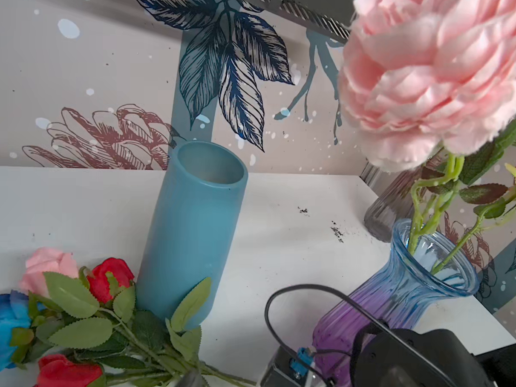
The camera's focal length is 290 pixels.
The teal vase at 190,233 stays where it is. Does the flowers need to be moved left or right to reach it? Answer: Right
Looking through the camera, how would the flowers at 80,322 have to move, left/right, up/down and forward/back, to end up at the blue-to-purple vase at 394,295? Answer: Right: 32cm, up: 2cm, forward: 3cm
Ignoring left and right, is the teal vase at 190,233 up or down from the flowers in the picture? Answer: Up
